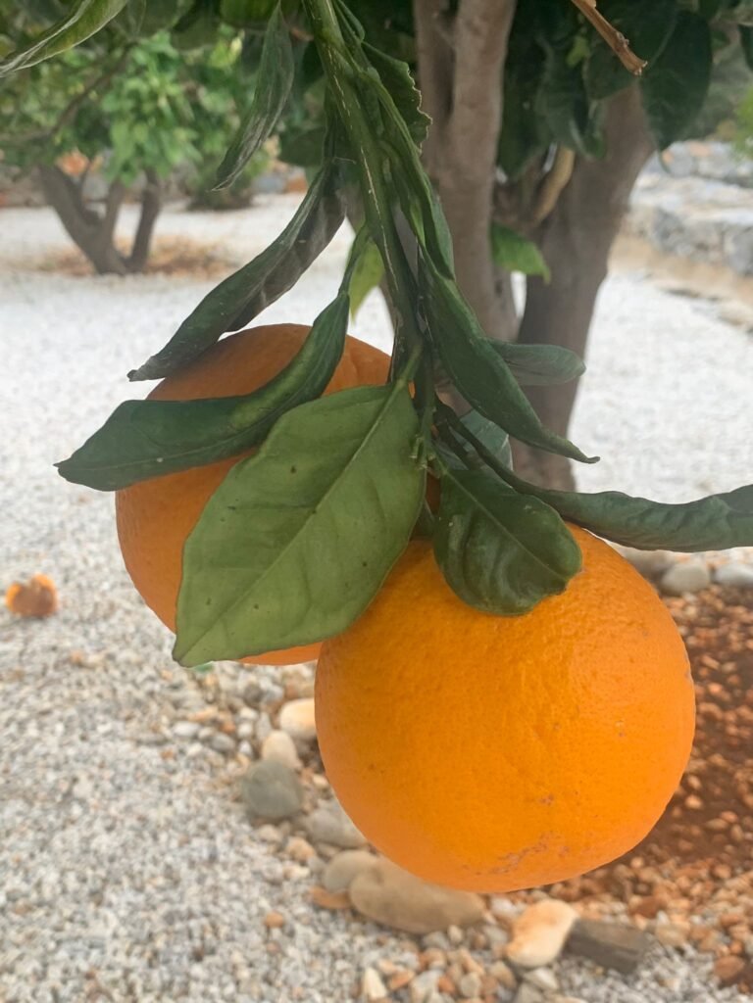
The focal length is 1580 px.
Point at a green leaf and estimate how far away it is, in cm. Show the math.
Position in the image: (206, 419)
Edges: (68, 479), (340, 353)
Apparent size = √((340 − 68)² + (479 − 353)²) = 300 px
Actual size ≈ 6.8 cm
Distance from the camera = focal length × actual size ÷ apparent size = 1580 × 6.8 ÷ 300 = 35.8 cm
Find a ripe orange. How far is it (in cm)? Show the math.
Position in the image: (505, 722)
Edges: (322, 746), (692, 701)
Apparent size = √((692 − 322)² + (746 − 701)²) = 373 px
Actual size ≈ 8.4 cm
Distance from the camera = focal length × actual size ÷ apparent size = 1580 × 8.4 ÷ 373 = 35.6 cm
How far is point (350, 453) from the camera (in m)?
0.345
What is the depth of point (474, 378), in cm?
35.2
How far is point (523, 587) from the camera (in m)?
0.346
